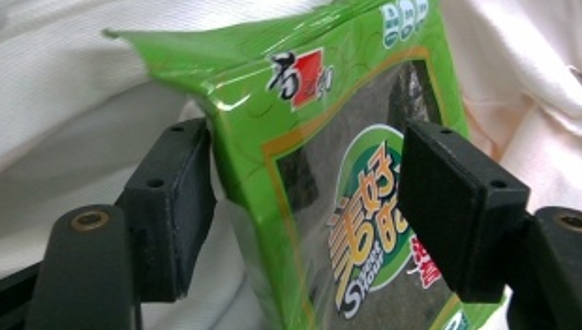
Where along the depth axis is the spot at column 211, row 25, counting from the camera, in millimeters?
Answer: Approx. 122 mm.
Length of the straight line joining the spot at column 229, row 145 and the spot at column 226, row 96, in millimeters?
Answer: Approx. 10 mm.
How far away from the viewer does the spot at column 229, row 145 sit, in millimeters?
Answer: Approx. 88 mm.
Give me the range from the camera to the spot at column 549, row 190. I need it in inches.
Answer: Approx. 6.9 in.
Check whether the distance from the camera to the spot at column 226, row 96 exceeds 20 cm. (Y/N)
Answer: N.
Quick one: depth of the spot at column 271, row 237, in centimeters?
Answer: Approx. 9.6 cm.
